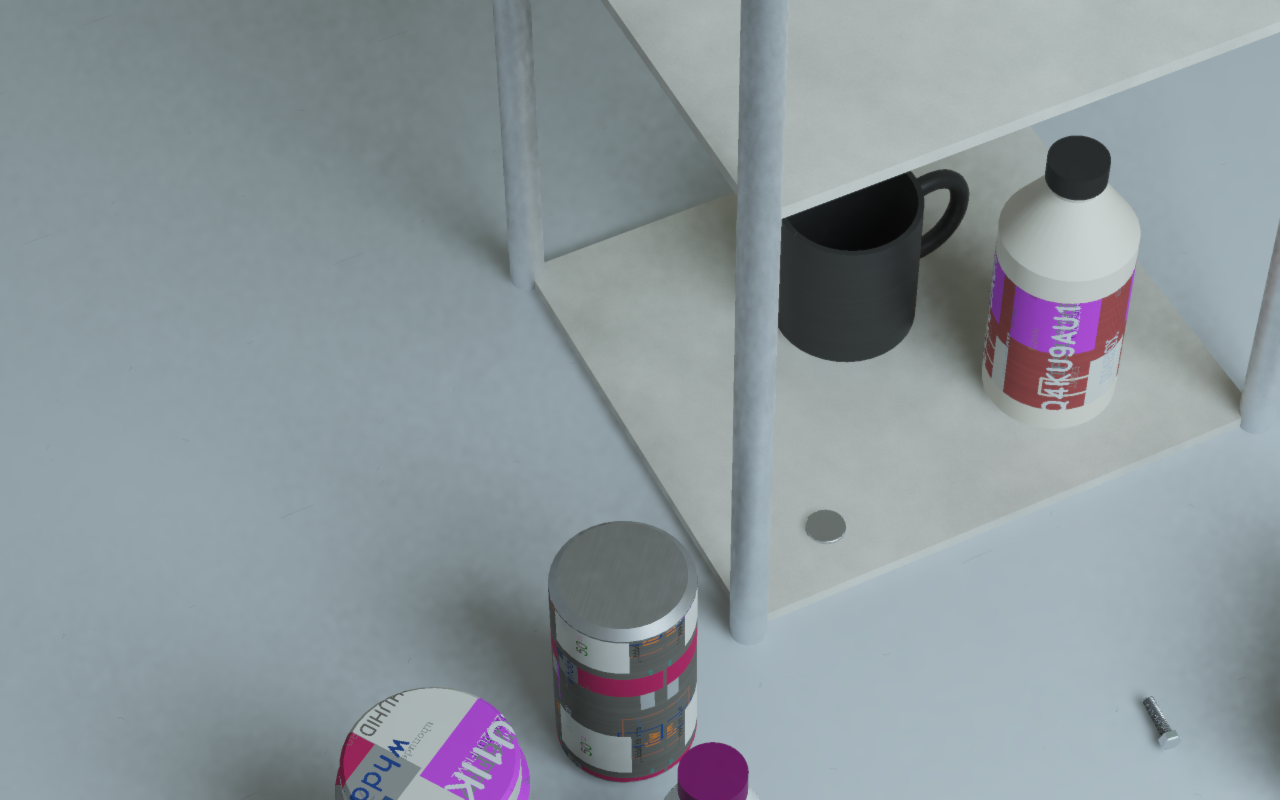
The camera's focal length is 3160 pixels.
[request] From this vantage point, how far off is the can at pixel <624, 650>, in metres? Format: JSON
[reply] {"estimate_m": 1.38}
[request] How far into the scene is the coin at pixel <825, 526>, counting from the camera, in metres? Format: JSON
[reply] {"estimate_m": 1.55}
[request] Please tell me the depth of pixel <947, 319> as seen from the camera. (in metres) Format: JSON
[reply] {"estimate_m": 1.63}
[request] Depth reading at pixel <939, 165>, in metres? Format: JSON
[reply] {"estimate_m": 1.70}
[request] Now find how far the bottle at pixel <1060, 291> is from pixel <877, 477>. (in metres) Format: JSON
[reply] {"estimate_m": 0.14}
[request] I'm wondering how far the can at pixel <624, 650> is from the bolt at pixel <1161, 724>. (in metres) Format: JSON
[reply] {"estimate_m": 0.27}
